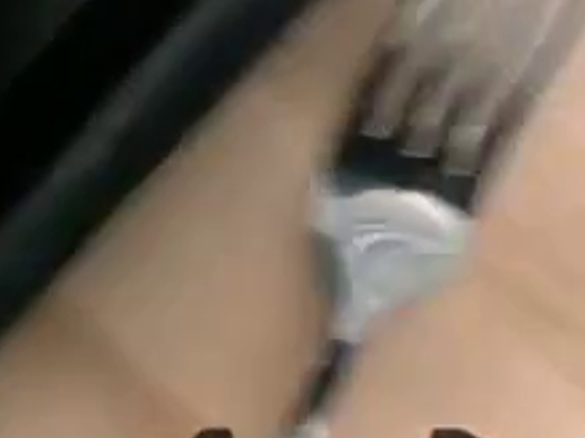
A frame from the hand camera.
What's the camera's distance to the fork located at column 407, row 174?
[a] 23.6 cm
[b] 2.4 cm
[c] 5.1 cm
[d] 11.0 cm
d
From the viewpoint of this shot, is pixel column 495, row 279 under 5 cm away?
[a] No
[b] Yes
a
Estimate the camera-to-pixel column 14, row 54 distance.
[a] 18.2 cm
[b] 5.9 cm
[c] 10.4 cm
c
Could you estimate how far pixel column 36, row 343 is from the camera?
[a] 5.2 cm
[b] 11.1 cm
b
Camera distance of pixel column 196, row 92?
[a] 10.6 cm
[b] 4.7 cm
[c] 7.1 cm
a
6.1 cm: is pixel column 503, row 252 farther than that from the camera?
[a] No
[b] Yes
b
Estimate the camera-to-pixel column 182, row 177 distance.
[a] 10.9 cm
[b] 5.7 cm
a
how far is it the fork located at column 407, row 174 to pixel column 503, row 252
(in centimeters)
1.6 cm
